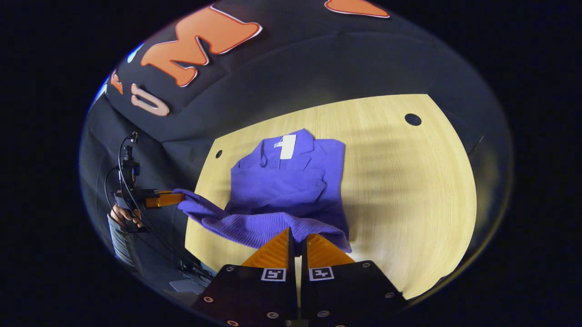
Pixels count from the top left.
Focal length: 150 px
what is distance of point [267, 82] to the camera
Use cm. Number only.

38.8

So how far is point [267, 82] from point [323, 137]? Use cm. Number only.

27.3

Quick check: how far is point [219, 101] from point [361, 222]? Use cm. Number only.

64.4

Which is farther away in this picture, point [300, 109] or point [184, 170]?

point [184, 170]

